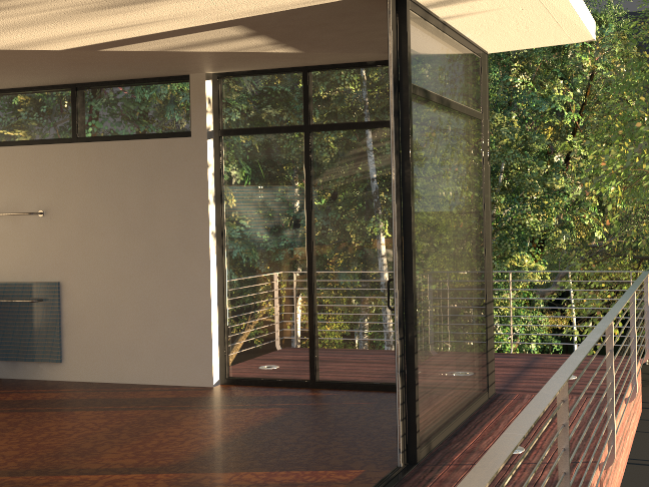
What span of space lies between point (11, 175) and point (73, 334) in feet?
4.78

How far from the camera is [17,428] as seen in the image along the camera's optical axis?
19.9ft

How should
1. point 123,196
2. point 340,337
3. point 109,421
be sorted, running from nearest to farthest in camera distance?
point 109,421 → point 340,337 → point 123,196

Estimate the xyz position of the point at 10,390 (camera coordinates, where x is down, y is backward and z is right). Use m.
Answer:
(1.16, -7.42, -2.47)

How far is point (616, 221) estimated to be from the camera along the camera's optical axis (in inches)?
307

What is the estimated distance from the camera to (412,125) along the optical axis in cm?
468

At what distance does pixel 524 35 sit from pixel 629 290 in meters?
1.93

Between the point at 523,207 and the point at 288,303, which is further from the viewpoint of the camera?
the point at 523,207

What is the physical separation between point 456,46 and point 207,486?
3.00 metres

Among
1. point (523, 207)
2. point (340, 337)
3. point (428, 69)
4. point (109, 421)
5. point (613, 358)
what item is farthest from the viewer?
point (523, 207)

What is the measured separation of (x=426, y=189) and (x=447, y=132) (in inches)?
22.9

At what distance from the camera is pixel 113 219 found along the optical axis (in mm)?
7482

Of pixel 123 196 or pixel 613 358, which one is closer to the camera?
pixel 613 358

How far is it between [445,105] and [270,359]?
9.03 ft

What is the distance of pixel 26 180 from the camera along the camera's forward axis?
781cm

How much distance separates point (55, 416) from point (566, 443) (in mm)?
4313

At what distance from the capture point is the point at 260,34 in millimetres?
5051

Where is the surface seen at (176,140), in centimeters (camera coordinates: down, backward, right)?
(-82, -722, -116)

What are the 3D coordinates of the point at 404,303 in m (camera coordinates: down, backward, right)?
(0.32, -4.72, 0.43)

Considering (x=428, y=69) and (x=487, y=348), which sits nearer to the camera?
(x=428, y=69)

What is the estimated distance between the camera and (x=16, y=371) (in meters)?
7.93

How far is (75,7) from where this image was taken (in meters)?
4.16

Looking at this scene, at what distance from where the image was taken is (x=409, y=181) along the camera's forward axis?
4655 millimetres
